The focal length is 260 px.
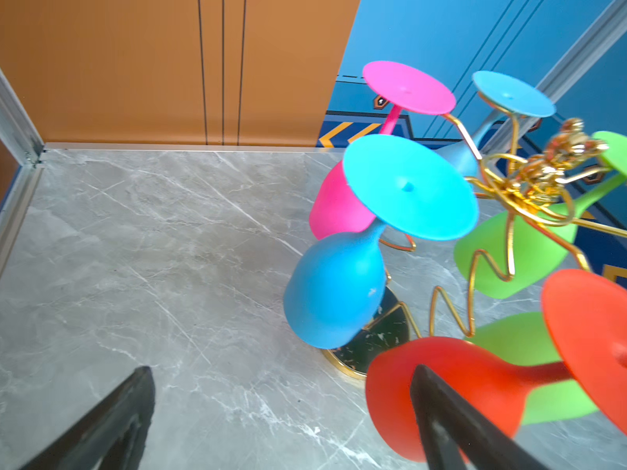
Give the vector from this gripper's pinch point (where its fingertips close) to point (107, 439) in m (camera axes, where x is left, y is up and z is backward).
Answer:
(0.043, -0.002, 0.029)

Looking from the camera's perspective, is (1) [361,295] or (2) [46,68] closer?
(1) [361,295]

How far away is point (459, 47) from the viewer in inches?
24.02

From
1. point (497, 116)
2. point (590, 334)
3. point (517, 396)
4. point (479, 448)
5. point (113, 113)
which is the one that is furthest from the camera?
point (113, 113)

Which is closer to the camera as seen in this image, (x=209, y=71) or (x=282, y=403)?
(x=282, y=403)

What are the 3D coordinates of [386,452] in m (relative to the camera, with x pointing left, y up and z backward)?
(-0.090, -0.258, -0.351)

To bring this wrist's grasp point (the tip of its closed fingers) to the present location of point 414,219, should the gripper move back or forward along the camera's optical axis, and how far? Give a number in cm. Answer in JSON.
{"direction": "forward", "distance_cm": 4.1}

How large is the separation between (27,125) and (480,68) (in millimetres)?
980

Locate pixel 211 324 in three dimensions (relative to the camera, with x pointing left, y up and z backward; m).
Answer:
(0.149, -0.121, -0.368)

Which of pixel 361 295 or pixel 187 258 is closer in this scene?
pixel 361 295

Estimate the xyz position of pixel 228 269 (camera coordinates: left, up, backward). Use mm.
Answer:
(142, -53, -421)

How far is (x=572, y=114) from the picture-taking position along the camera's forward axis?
2.426 feet

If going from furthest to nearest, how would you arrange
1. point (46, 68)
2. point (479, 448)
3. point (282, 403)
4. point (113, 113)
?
1. point (113, 113)
2. point (46, 68)
3. point (282, 403)
4. point (479, 448)

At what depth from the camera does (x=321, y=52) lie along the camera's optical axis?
0.520 m

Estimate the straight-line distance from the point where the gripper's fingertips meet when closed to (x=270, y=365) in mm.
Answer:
299

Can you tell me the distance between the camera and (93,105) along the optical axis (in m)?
0.457

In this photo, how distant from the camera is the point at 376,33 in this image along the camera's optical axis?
52.8cm

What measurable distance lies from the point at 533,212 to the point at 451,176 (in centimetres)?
9.3

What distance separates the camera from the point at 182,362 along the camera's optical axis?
33.3 centimetres

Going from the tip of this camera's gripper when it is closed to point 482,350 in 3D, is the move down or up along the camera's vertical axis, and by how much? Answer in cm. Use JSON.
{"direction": "down", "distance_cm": 2.1}

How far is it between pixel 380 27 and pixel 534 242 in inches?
17.82

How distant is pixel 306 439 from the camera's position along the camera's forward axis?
33.2cm

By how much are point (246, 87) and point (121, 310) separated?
17.46 inches

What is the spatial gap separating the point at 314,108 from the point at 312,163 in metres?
0.118

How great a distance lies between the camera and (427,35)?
22.20 inches

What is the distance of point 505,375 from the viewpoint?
0.550 feet

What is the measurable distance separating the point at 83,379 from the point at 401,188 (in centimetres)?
40.2
